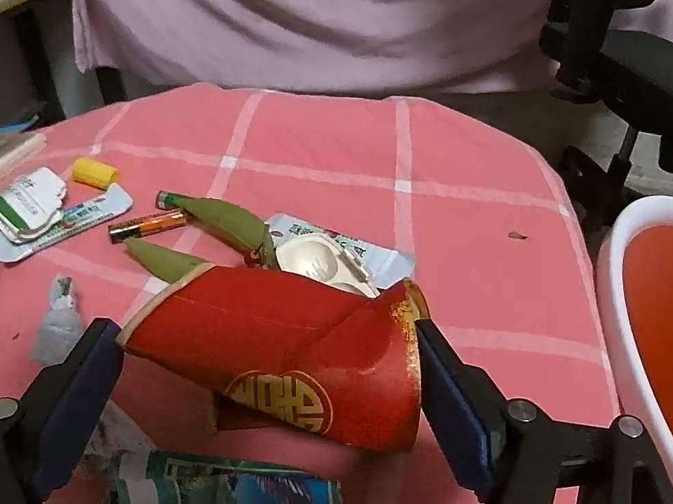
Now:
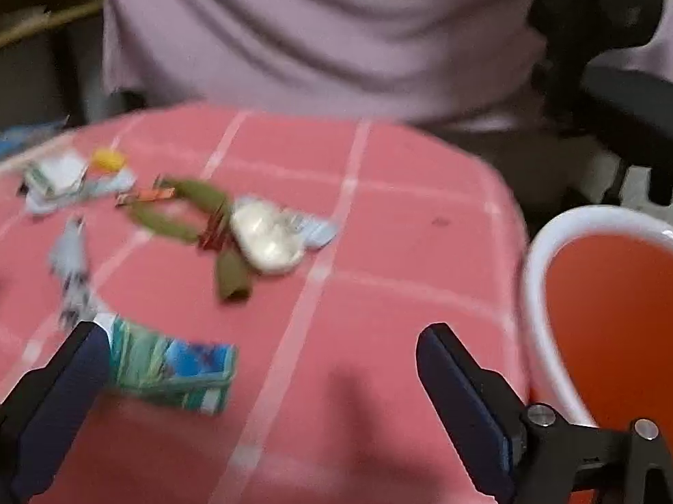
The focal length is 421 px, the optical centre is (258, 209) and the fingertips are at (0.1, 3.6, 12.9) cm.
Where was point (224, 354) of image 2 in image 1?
[325, 498]
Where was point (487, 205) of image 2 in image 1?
[558, 207]
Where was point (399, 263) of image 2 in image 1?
[490, 302]
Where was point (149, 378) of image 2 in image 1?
out of view
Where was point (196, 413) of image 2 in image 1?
out of view
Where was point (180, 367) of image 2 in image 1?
out of view
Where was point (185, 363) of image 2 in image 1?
out of view
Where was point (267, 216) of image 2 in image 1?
[323, 251]
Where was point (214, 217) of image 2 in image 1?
[250, 256]
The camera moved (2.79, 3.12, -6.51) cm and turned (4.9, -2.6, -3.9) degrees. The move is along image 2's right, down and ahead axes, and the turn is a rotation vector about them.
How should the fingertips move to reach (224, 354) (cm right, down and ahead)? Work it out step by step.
Same point in image 1: (325, 498)
Lens distortion: too large to triangulate
Estimated depth: about 14.6 cm
Right of the camera: about -1.2 cm
Down from the camera: about 5.2 cm
Offset = (right, down, depth) - fingertips = (-1.2, 5.2, 14.6) - (0.1, 3.6, 12.9) = (-1.3, 1.6, 1.7) cm
Between the fingers? no
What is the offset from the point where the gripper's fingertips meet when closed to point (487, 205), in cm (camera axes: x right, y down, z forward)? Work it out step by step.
Same point in image 1: (558, 207)
Lens distortion: too large to triangulate
Estimated depth: about 25.8 cm
Right of the camera: about 15.7 cm
Down from the camera: about -0.3 cm
Offset = (right, down, depth) - fingertips = (15.7, -0.3, 25.8) - (0.1, 3.6, 12.9) = (15.6, -3.9, 12.9) cm
Between the fingers? no
